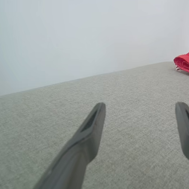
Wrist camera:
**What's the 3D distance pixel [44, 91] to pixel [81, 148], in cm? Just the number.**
23.7

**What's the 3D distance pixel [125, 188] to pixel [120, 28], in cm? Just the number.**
56.2

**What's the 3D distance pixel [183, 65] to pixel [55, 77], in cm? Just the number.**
34.9

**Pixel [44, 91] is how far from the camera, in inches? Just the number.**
12.0

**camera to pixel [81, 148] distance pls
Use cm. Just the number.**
7.9

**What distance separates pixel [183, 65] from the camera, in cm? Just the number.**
40.0

